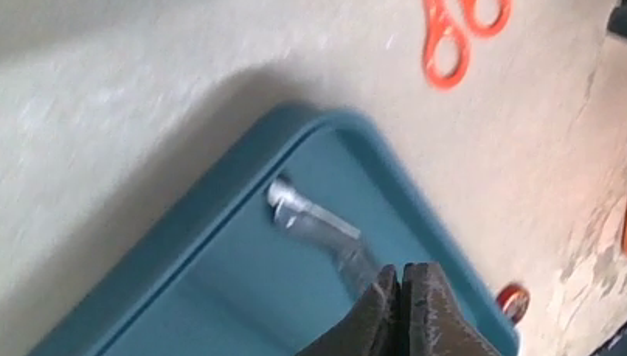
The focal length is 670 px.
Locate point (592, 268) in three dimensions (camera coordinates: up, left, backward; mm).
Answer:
(-62, -189, -428)

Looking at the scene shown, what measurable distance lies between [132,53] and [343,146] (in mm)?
88

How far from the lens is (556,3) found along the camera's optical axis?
30.8 cm

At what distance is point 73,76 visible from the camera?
0.200 metres

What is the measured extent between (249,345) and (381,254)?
67mm

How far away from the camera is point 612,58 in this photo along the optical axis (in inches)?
13.85

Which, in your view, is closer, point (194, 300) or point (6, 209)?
point (6, 209)

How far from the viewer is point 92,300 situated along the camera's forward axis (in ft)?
0.728

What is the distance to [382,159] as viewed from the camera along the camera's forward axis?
240mm

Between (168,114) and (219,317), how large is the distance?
0.082 m

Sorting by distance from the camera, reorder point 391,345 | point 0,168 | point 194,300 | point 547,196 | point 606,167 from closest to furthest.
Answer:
point 391,345 < point 0,168 < point 194,300 < point 547,196 < point 606,167

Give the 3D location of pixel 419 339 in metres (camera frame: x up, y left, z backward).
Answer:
(-0.024, -0.016, -0.098)

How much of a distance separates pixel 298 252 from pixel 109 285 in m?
0.074

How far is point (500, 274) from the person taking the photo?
1.192 ft

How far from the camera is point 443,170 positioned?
30.3 cm

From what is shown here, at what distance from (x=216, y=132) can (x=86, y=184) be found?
0.042m

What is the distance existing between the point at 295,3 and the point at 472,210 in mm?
149

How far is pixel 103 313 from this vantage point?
0.695 feet

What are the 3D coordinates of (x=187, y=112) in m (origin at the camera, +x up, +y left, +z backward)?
(0.021, 0.038, -0.223)

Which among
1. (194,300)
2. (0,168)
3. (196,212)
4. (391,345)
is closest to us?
(391,345)

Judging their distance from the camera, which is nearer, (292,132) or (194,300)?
(292,132)

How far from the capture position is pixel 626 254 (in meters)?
0.443

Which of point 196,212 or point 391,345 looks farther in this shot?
point 196,212
